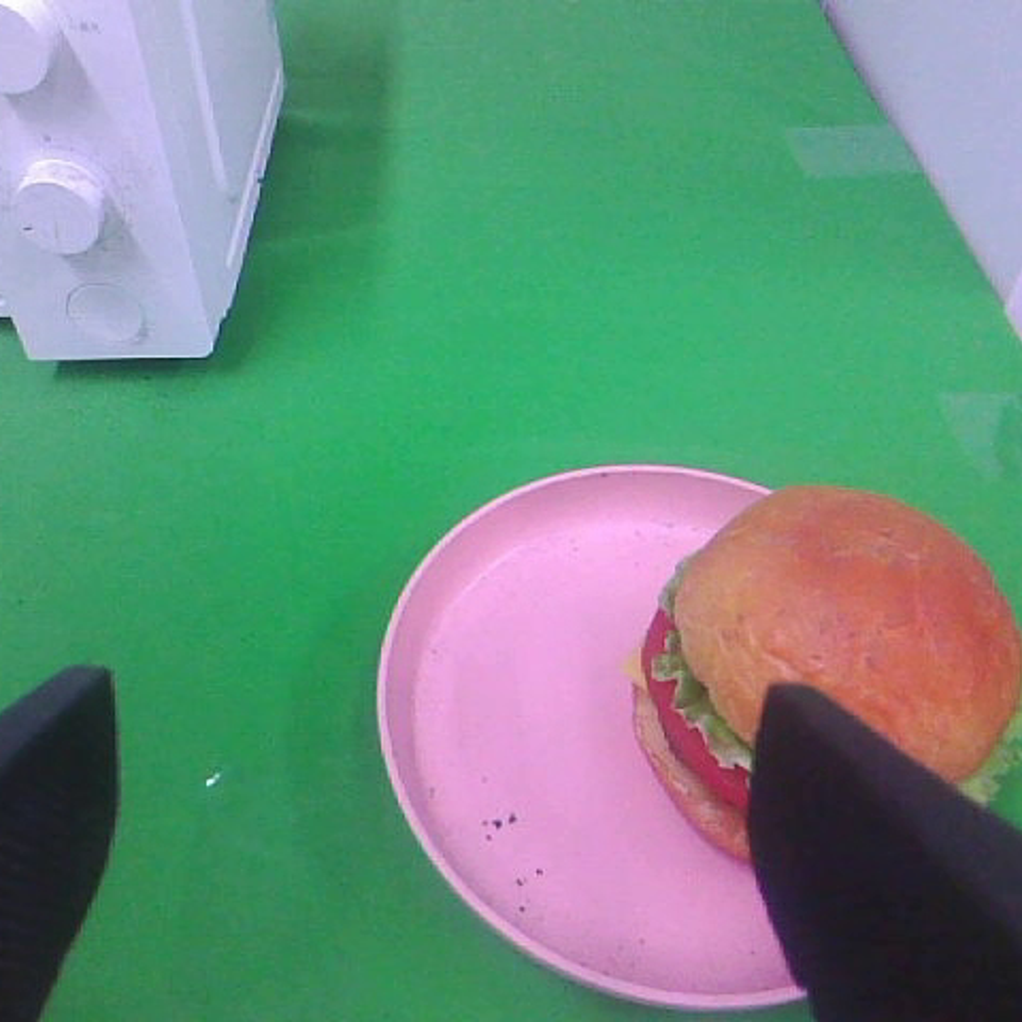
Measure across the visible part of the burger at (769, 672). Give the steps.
Real span ≈ 12.2 cm
Edges: (635, 705), (1012, 614)
Apparent span = sqrt((1012 - 635)^2 + (705 - 614)^2) = 388 px
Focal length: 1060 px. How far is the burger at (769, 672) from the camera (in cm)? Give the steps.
Depth = focal length * real span / apparent span = 1060 * 12.2 / 388 = 33.3 cm
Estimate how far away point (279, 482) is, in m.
0.49
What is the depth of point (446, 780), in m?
0.38
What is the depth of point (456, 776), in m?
0.38
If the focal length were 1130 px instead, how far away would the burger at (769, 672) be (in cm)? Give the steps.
Depth = focal length * real span / apparent span = 1130 * 12.2 / 388 = 35.5 cm
